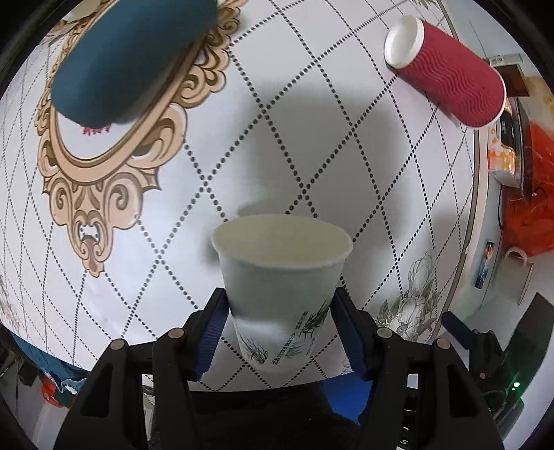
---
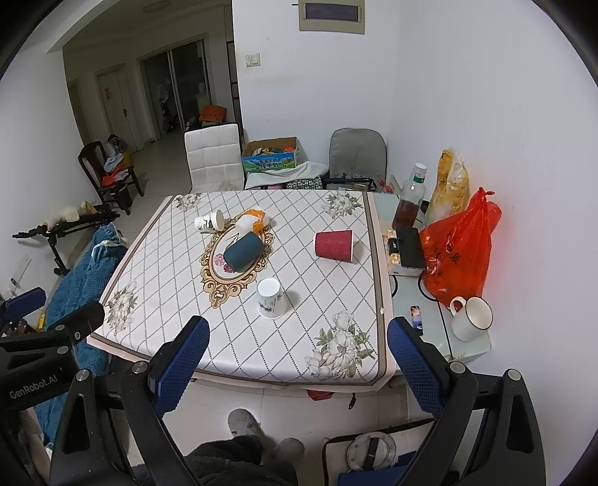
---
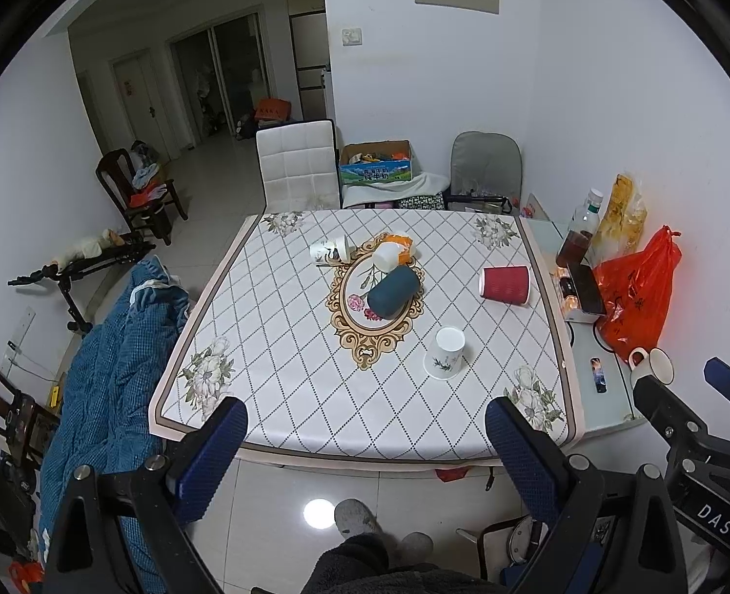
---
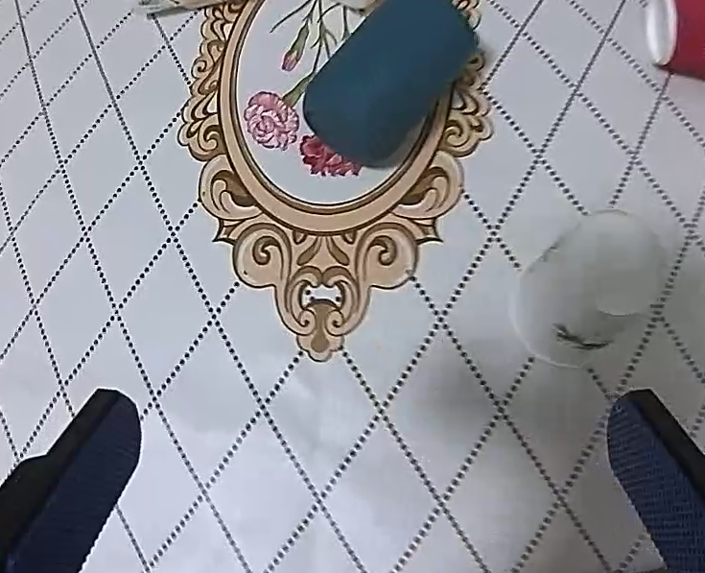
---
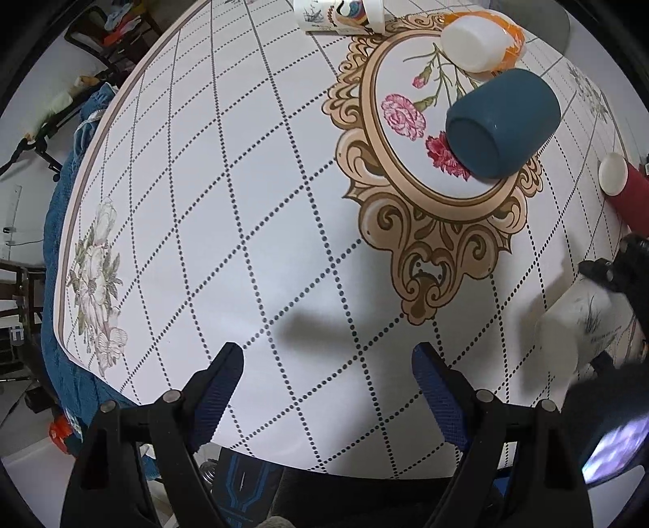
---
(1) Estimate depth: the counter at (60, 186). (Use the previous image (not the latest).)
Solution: 0.394 m, roughly.
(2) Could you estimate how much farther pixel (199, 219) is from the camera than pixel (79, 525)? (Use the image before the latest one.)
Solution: Approximately 0.286 m.
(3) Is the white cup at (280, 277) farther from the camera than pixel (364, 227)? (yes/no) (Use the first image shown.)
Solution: No.
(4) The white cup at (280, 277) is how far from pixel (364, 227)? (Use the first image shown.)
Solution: Approximately 0.112 m.
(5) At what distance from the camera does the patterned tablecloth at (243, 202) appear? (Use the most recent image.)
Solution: It's 0.177 m away.
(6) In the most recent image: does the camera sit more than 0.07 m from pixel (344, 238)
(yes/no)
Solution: Yes.
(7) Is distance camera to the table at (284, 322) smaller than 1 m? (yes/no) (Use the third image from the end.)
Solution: Yes.
